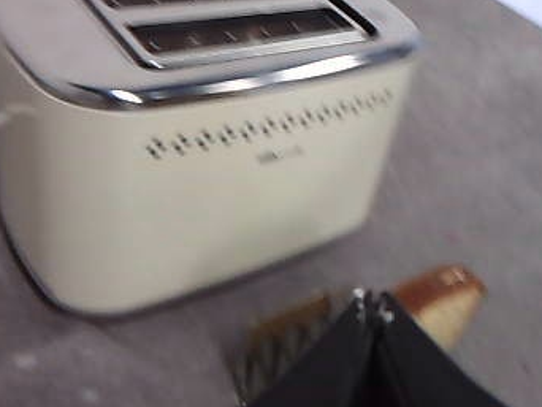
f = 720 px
### what depth is the surface at (x=176, y=111) at
I need it in cm. A rough figure will do. Say it as you would aloud.
thirty-seven centimetres

### I want to know how far the surface at (x=279, y=339) is from the camera. I need it in cm. A rough figure will do. Say it as you would aloud.
forty-eight centimetres

### Can you tell how far the surface at (x=80, y=399) is from the camera in cm? A rough figure will do. Say it as you would aloud.
forty-three centimetres

### Which object lies further away from the lens, the surface at (x=309, y=312) or the surface at (x=534, y=176)?
the surface at (x=534, y=176)

### Depth reading at the surface at (x=202, y=95) in cm? A rough figure will do. Say it as you would aloud.
thirty-seven centimetres

